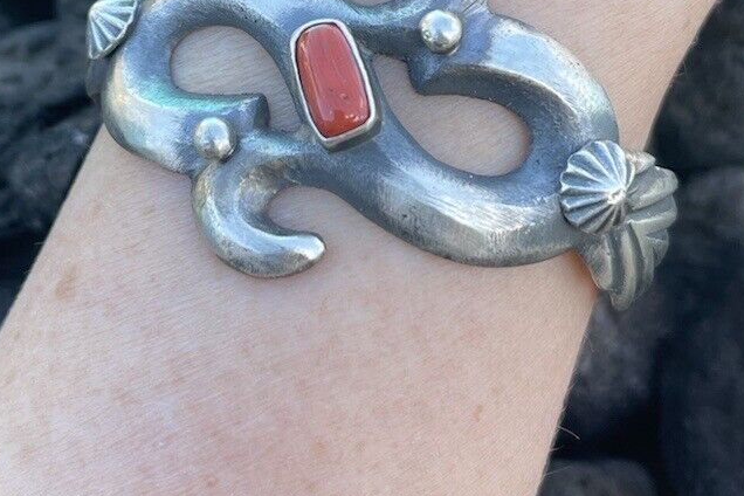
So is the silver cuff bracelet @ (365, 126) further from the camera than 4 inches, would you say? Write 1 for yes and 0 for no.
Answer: 1
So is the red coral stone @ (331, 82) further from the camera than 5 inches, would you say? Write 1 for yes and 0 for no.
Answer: 1
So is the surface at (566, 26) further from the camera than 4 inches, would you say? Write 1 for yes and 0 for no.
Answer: 1
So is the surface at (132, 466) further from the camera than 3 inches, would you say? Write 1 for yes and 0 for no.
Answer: 1
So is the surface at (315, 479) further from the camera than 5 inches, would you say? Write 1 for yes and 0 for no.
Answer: 1
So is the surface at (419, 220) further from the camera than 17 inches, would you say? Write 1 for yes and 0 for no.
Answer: 0
